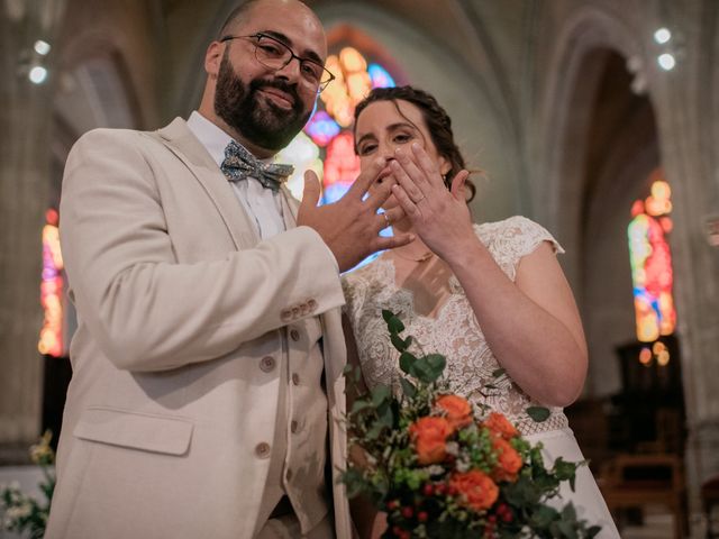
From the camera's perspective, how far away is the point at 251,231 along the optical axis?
1804 millimetres

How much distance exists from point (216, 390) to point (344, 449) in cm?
33

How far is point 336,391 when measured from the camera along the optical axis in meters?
1.81

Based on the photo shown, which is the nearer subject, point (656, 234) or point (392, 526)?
point (392, 526)

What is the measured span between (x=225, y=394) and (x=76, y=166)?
57 centimetres

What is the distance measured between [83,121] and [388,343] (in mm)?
15635

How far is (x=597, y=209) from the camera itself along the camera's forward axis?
18641 millimetres

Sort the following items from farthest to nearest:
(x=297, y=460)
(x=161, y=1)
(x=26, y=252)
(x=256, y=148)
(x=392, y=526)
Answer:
(x=161, y=1), (x=26, y=252), (x=256, y=148), (x=297, y=460), (x=392, y=526)

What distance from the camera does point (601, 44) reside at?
13.5 m

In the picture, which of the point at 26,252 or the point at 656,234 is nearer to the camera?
the point at 26,252

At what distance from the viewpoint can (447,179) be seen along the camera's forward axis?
9.04 feet

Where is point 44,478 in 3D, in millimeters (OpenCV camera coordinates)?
(-2103, 1398, 5508)

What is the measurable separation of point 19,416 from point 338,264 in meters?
9.09

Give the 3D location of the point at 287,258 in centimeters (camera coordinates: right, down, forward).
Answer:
(-14, -2, 156)

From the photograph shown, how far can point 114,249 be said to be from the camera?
1523 millimetres

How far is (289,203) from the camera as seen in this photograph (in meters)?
2.10

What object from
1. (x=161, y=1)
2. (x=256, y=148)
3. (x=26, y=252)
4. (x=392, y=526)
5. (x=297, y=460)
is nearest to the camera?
(x=392, y=526)

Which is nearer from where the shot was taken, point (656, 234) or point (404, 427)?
point (404, 427)

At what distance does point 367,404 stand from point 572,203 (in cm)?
1512

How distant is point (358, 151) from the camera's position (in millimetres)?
2619

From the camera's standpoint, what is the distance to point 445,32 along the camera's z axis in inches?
670

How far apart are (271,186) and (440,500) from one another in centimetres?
90

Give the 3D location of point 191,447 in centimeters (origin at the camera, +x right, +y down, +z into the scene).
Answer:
(-31, 33, 154)
